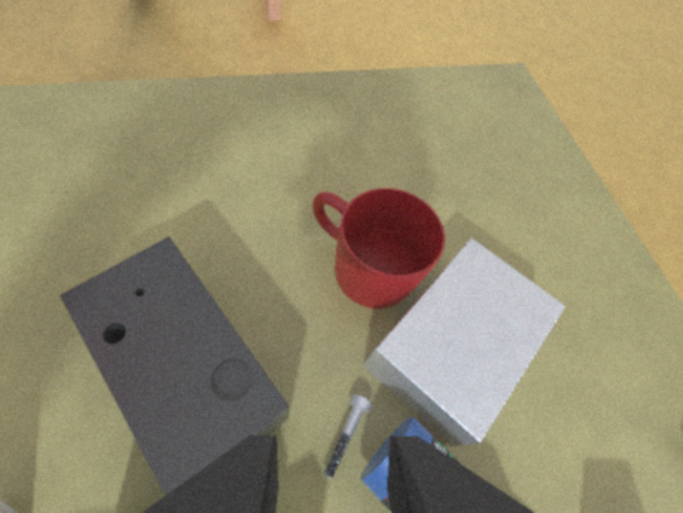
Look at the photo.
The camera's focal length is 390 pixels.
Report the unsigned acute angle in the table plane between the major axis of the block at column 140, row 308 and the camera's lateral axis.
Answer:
50 deg
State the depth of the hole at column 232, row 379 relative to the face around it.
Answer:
4 millimeters
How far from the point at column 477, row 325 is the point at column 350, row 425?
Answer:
109 millimeters
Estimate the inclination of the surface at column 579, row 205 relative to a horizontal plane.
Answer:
0 deg
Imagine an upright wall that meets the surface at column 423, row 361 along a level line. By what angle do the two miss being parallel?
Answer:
90 deg
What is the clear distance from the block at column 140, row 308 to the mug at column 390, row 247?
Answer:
89 millimeters
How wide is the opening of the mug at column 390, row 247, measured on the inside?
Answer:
71 millimeters
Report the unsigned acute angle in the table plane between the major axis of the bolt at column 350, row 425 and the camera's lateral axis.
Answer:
64 deg
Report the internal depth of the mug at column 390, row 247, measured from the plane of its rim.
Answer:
57 millimeters
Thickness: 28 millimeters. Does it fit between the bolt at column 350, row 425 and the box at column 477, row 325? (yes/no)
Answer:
no
